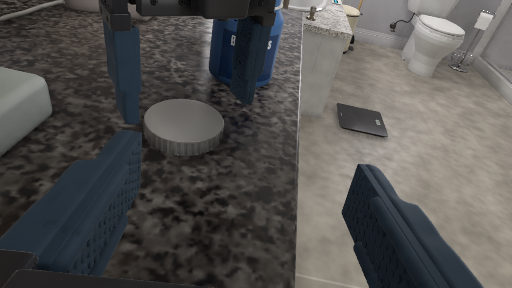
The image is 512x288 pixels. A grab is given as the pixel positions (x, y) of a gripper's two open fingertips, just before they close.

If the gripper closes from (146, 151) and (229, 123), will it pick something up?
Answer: Yes

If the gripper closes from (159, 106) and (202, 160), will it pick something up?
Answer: Yes

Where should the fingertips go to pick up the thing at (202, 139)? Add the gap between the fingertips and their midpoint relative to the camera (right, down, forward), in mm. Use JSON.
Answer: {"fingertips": [[132, 126], [233, 132]], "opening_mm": 90, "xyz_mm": [-65, -13, 307]}

